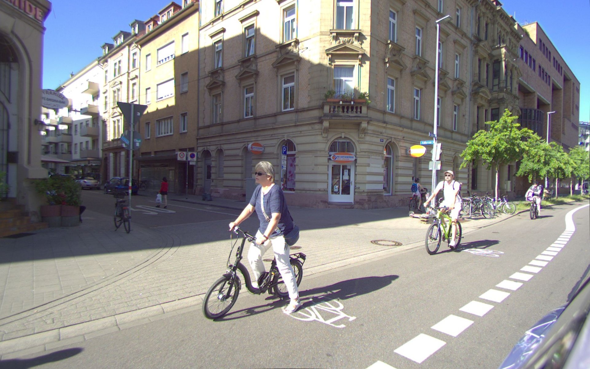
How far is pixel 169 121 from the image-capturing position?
27.3 metres

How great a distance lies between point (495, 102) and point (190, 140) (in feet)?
87.7

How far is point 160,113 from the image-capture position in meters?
28.0

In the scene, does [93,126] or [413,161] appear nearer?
[413,161]

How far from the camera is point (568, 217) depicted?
14963 mm

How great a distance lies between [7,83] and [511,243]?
14.2 meters

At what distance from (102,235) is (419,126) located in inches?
712

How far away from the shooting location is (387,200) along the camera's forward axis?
1715cm

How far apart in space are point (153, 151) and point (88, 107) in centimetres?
1652

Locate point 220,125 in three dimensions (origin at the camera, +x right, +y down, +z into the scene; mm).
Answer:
(-5126, -3826, 22028)

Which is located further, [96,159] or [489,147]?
[96,159]

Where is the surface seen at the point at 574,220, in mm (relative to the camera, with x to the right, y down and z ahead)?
(12840, 1699, 13802)

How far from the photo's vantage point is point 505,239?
8533mm

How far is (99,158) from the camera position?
3803 cm

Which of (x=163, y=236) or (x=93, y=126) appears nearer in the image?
(x=163, y=236)

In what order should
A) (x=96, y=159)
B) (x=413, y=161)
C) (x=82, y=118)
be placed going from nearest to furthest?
(x=413, y=161) < (x=96, y=159) < (x=82, y=118)

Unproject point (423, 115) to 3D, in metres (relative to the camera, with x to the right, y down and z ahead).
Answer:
(8.64, -4.12, 19.90)

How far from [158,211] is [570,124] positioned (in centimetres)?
6569

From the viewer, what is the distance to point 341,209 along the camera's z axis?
15441 mm

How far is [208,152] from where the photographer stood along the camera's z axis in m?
24.0

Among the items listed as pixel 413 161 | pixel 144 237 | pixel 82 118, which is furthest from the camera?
pixel 82 118

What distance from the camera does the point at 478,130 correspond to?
2505 cm

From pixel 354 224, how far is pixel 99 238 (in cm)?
775
